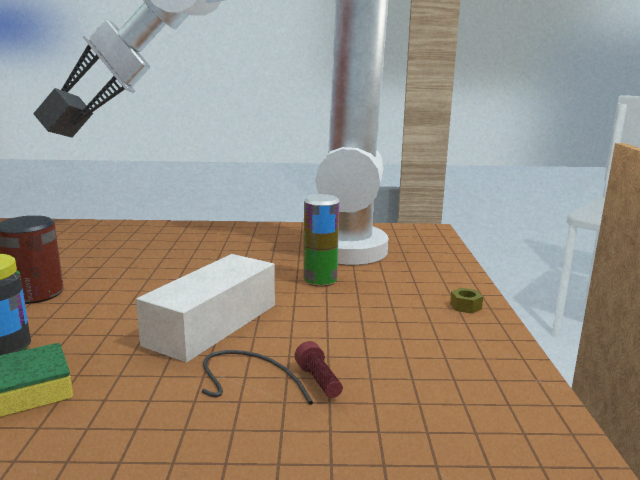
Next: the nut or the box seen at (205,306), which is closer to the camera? box
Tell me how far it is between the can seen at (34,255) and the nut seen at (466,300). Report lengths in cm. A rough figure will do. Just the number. 60
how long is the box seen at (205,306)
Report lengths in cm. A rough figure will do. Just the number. 19
